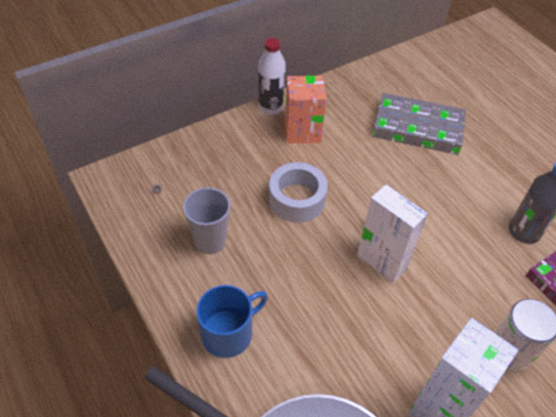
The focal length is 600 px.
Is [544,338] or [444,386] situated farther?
[544,338]

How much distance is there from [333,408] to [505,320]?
29.5 centimetres

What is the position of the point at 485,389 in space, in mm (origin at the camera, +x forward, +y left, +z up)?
(715, -248, -216)

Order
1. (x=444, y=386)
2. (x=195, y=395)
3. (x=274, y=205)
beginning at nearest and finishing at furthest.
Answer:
(x=444, y=386) → (x=195, y=395) → (x=274, y=205)

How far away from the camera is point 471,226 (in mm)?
1127

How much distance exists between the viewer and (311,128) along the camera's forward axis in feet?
3.97

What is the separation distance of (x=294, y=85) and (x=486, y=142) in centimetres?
43.2

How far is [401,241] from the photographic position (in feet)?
3.14

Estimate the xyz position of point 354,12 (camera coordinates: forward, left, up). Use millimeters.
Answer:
(1521, -196, 499)

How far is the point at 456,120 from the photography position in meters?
1.25

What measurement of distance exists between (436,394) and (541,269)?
1.210ft

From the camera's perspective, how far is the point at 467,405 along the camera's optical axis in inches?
30.20

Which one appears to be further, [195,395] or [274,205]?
[274,205]

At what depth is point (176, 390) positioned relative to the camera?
2.804 feet

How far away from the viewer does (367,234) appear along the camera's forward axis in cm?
101.7

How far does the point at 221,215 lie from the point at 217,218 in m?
0.02

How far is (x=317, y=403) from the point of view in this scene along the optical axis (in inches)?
34.69
